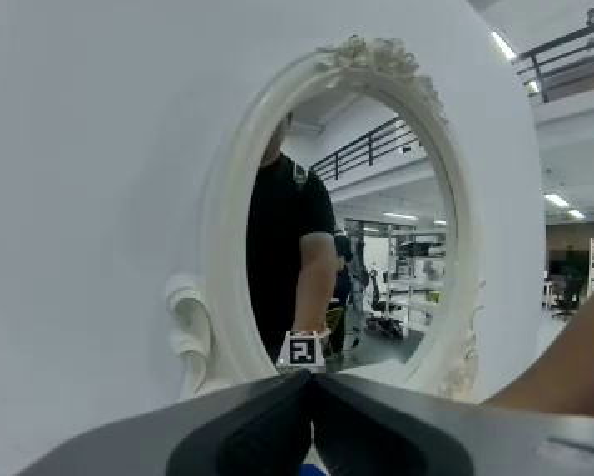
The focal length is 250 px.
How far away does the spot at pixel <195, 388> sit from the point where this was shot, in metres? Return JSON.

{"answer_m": 0.265}

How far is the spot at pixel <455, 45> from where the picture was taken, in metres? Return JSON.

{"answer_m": 0.537}

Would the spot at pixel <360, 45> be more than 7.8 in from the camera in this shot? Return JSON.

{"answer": true}

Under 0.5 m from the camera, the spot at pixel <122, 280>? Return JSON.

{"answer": true}

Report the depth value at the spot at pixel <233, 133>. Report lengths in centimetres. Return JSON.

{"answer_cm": 28.8}

